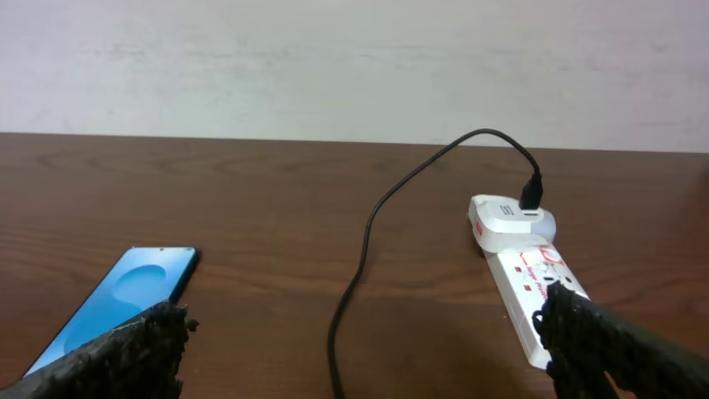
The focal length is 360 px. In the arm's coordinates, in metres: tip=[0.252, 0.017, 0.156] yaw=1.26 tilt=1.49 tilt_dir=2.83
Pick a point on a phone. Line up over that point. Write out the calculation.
Phone: pixel (146, 278)
Going straight down, the gripper lands: below the image
Gap right in the image ~ -0.186 m
Gap up in the image ~ 0.182 m
Image right, in the arm's axes = (cos(yaw), sin(yaw)) = (cos(1.26), sin(1.26)) = (0.306, 0.952)
Image up, in the arm's axes = (-sin(yaw), cos(yaw)) = (-0.952, 0.306)
Move = gap right * image right + gap up * image up = -0.186 * (0.306, 0.952) + 0.182 * (-0.952, 0.306) = (-0.230, -0.121) m
Target = tip + move = (0.252, 0.017) + (-0.230, -0.121) = (0.022, -0.104) m
Distance to move = sqrt((-0.230)**2 + (-0.121)**2) = 0.260 m
Already lined up (within 0.02 m)? 0.260 >= 0.02, so no
